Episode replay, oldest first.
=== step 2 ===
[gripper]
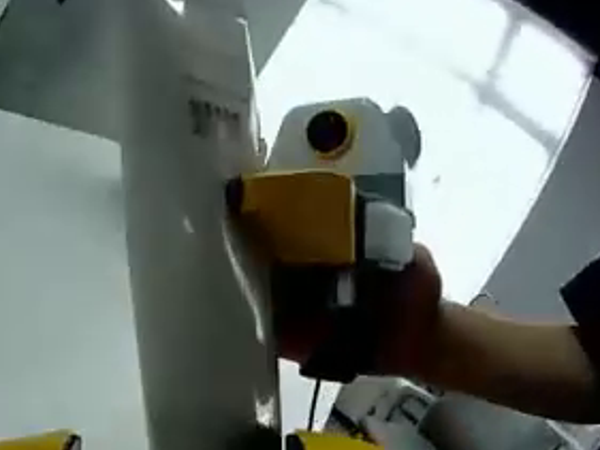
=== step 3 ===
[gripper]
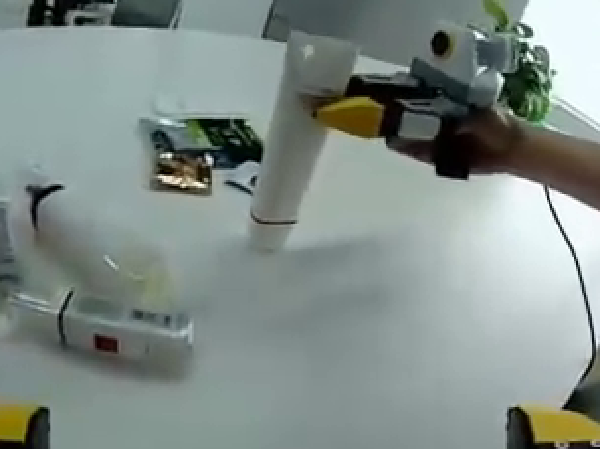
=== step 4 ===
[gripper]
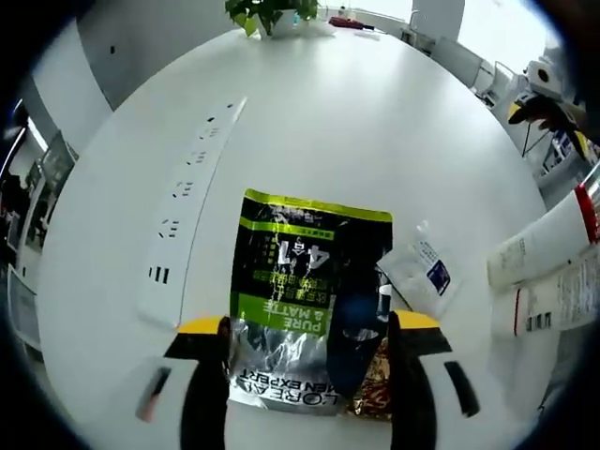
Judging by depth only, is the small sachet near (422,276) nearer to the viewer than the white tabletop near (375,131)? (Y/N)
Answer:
Y
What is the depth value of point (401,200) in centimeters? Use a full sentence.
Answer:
The distance between the lens and point (401,200) is 15 cm.
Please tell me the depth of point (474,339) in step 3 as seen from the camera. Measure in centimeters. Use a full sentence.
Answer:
The camera's distance to point (474,339) in step 3 comes out to 35 cm.
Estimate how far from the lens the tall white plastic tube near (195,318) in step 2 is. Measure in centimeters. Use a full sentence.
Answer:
The tall white plastic tube near (195,318) in step 2 is at a depth of 10 cm.
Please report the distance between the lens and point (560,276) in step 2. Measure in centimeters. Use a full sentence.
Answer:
The range from the camera to point (560,276) in step 2 is 230 cm.
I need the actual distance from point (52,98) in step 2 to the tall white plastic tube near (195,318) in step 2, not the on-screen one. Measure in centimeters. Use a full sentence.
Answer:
The actual distance between point (52,98) in step 2 and the tall white plastic tube near (195,318) in step 2 is close to 340 cm.
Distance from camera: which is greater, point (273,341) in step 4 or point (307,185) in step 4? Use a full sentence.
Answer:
Depth comparison of point (273,341) in step 4 and point (307,185) in step 4: the farther is point (307,185) in step 4.
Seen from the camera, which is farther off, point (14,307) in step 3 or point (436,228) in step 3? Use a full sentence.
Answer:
Of point (14,307) in step 3 and point (436,228) in step 3, the more distant from the viewpoint is point (436,228) in step 3.
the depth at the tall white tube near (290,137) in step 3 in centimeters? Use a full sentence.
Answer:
From where the picture was taken, the tall white tube near (290,137) in step 3 is about 31 cm away.
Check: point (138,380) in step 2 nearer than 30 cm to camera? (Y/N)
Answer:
N
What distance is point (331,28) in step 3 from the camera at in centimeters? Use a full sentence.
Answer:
The z-distance from the camera to point (331,28) in step 3 is 325 cm.
